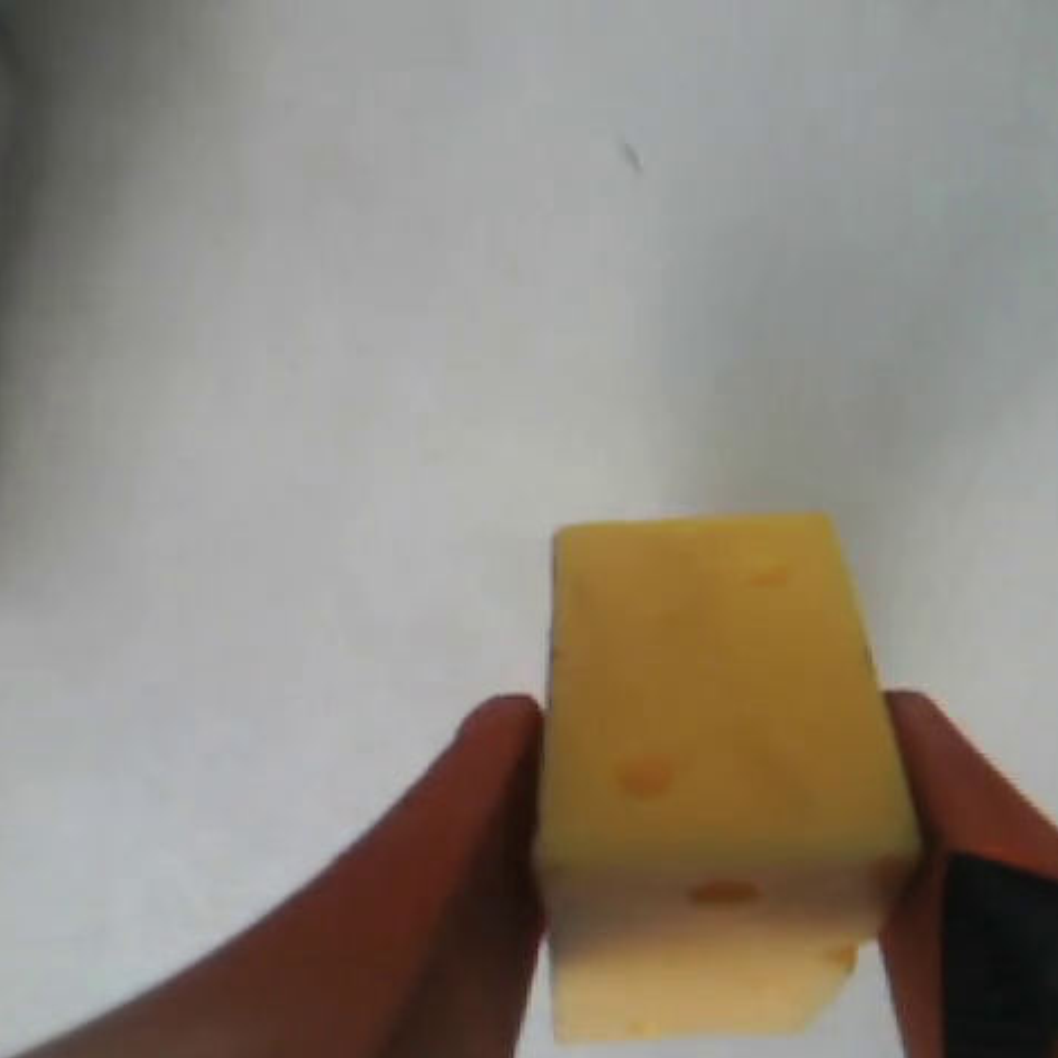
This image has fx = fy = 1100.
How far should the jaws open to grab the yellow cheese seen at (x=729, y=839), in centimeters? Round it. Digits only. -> 3
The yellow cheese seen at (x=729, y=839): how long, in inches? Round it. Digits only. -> 2
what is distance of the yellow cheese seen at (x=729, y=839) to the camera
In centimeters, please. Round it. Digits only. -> 9
